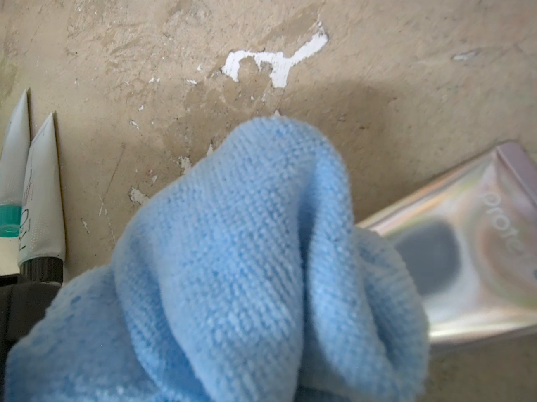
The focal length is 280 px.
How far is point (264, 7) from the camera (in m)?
0.155
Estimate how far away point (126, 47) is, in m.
0.225
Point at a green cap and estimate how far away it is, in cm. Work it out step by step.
Location: (5, 214)
Edges: (6, 204), (6, 237)
Span in pixels = 237 - 204 = 33 px
True span ~ 2.9 cm
Depth = focal length * true span / span in pixels = 280 * 2.9 / 33 = 24.6 cm
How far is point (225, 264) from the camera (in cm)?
6.7
